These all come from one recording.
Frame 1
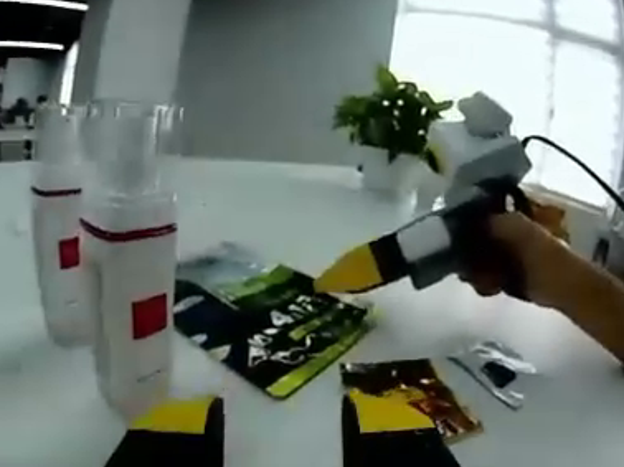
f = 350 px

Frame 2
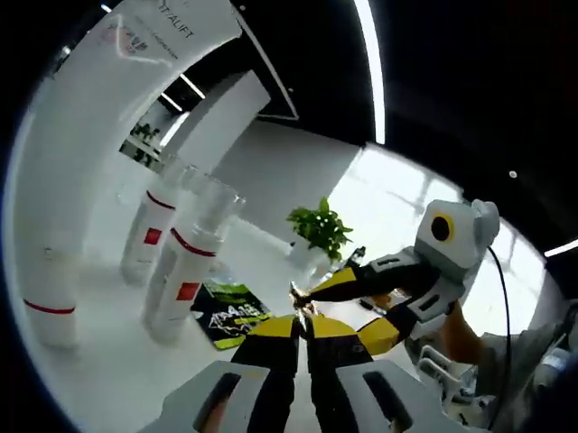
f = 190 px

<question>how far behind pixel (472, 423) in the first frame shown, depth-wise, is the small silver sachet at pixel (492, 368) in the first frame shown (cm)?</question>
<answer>4.7 centimetres behind.</answer>
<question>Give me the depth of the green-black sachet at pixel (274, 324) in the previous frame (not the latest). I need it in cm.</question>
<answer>Approximately 20.8 centimetres.</answer>
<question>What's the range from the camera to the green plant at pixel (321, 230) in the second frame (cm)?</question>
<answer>Somewhere near 98.5 centimetres.</answer>
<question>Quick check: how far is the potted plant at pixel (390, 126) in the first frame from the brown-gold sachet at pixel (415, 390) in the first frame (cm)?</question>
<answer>Around 81.8 centimetres.</answer>
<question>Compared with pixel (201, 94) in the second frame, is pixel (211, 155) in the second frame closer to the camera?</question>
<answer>yes</answer>
